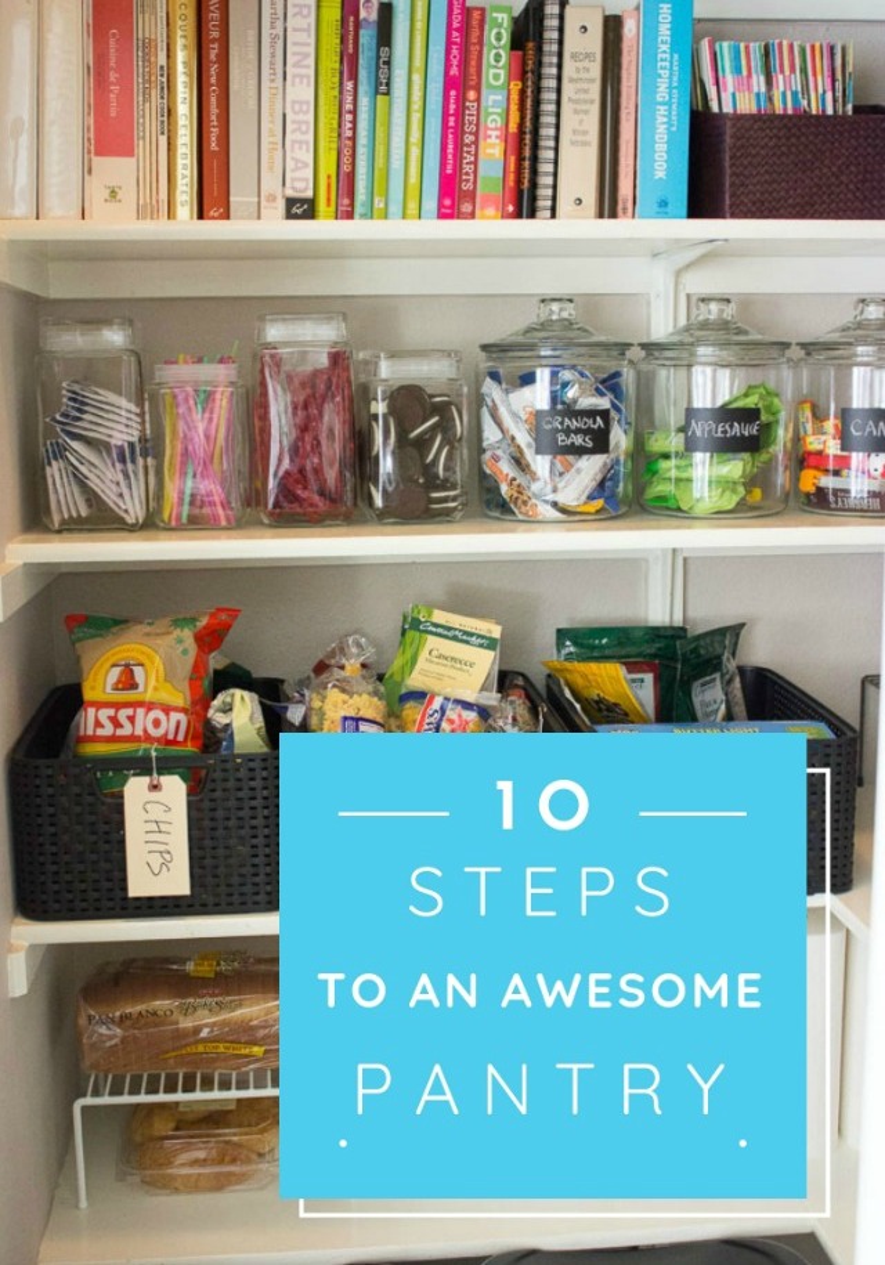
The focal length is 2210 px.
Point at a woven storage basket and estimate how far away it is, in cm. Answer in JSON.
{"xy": [820, 756], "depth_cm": 248.2}
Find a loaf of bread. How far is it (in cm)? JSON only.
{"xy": [181, 1015], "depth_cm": 261.0}
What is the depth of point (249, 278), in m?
2.676
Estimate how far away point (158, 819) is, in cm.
245.2
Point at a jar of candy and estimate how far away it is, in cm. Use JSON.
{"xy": [555, 420], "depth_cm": 251.1}
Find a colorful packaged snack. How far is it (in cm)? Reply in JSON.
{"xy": [145, 680], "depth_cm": 246.5}
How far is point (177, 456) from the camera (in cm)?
250.7
